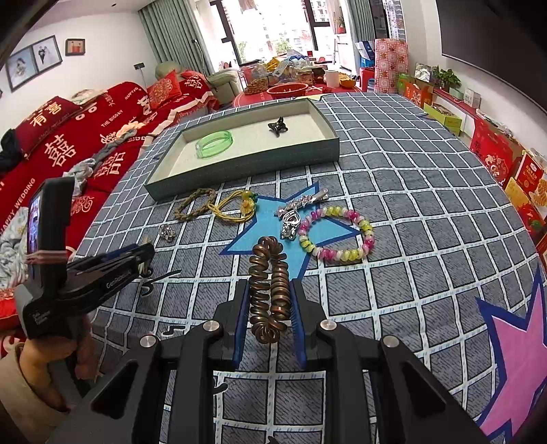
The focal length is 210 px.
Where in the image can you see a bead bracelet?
(336,233)

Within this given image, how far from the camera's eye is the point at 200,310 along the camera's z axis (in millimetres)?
173

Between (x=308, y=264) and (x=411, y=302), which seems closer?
(x=411, y=302)

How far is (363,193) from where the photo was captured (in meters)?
0.216

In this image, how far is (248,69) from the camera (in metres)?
1.064

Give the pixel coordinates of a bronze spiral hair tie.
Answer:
(269, 289)

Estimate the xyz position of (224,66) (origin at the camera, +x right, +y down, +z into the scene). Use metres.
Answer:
(-0.896, -3.447, 3.244)

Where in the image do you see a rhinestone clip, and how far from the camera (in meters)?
(296, 207), 0.218 meters

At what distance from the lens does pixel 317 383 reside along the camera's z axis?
0.117m

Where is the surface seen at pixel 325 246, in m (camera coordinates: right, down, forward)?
(0.053, 0.011, 0.187)

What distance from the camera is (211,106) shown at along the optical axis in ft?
6.619

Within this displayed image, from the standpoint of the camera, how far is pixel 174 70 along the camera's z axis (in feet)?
5.290

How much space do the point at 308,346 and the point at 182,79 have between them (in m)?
2.954

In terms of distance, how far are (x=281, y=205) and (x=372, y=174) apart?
122 mm

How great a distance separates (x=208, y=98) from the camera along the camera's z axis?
186.9 cm

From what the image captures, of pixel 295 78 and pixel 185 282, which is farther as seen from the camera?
pixel 295 78

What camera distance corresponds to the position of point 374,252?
0.171m

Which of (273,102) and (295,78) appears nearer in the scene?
(273,102)

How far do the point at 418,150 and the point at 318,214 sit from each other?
0.219 m

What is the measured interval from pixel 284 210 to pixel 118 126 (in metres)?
1.943
